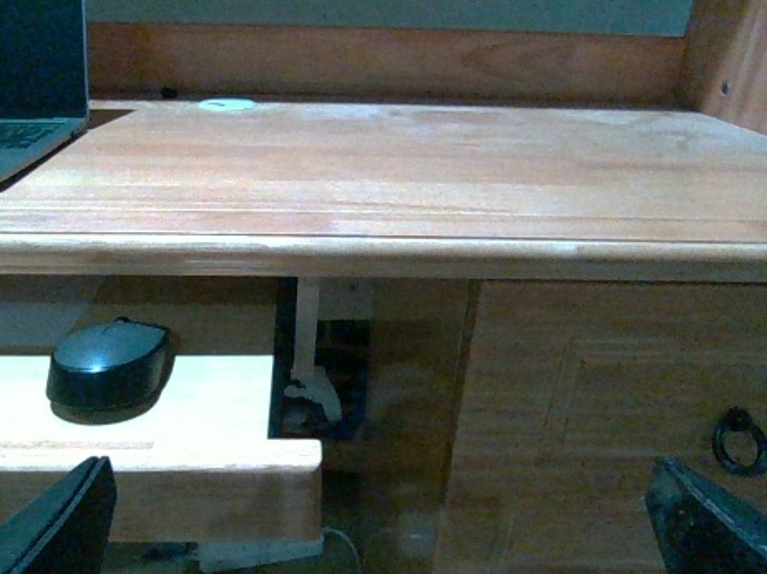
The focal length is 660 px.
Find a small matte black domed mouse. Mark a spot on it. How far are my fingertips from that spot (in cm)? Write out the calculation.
Where the fingertips would meet: at (364, 478), depth ≈ 10.0 cm
Small matte black domed mouse: at (107, 367), depth ≈ 34.6 cm
Ahead = object depth − fingertip depth = 34.6 − 10.0 = 24.6 cm
Right of the fingertips ≈ -11.6 cm
Down from the fingertips ≈ -0.3 cm
Straight-line distance = √(ahead² + right² + down²) = √(24.6² + (-11.6)² + (-0.3)²) = 27.2 cm
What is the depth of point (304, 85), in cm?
79.6
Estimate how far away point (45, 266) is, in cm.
33.7
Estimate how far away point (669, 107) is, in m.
0.764
